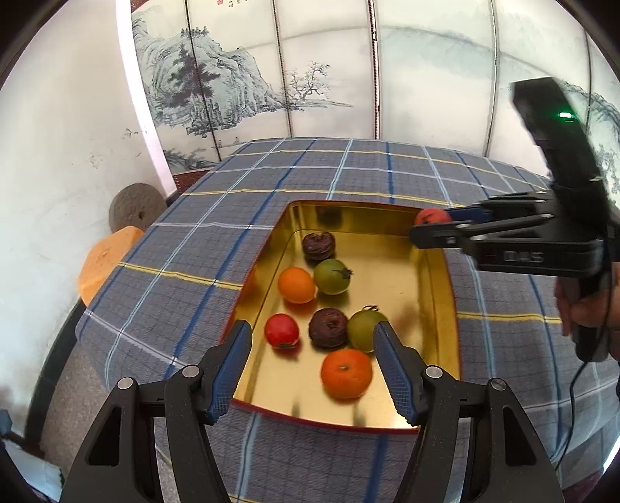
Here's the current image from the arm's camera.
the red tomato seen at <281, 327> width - 29 millimetres.
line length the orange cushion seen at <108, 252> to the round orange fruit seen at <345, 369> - 911 millimetres.
